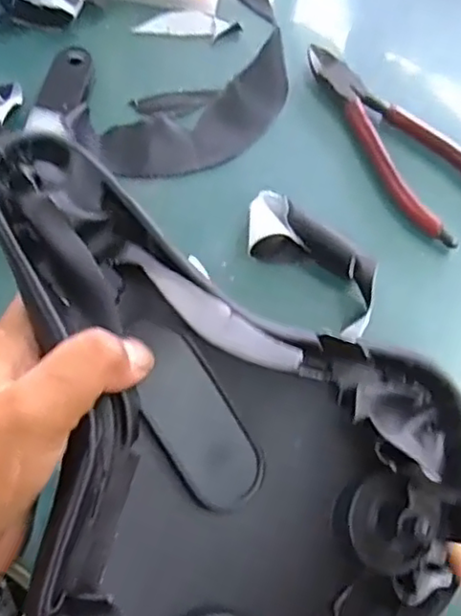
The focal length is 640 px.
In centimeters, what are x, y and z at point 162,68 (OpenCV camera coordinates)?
(-4.4, -15.2, 41.2)

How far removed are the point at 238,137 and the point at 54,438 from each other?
0.808 ft

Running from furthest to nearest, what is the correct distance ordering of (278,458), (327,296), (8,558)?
(327,296) > (278,458) > (8,558)

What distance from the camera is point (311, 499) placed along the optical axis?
9.94 inches

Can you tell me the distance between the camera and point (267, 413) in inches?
9.70

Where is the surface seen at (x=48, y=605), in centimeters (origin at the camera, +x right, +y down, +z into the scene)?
(-5.6, 9.2, 19.4)

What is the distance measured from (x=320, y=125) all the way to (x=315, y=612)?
0.894 ft

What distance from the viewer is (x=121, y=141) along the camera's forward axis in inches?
14.90

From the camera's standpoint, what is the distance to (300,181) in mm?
382

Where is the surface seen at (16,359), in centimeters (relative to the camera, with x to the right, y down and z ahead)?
(-7.5, 1.8, 22.3)

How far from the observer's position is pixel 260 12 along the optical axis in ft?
1.411

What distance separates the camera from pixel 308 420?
9.88 inches

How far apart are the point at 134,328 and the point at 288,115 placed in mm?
212

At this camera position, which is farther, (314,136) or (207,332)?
(314,136)

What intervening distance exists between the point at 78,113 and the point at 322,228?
15.8cm

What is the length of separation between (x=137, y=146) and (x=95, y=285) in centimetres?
16.8

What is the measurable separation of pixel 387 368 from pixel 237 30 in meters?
0.273

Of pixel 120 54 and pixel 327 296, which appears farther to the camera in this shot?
pixel 120 54

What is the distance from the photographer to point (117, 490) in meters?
0.219

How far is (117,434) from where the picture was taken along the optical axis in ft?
0.732

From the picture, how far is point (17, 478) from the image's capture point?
195 mm

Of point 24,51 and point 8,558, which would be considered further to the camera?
point 24,51

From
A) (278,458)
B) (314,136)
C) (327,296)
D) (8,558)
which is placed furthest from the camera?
(314,136)
